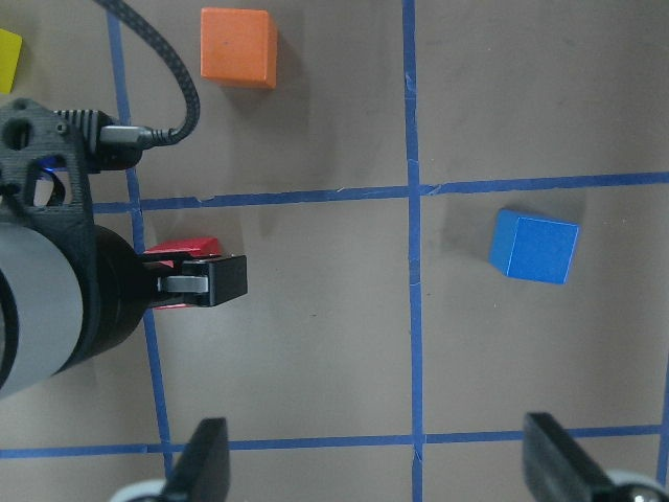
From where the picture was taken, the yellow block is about 390 millimetres away.
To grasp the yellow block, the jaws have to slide left.
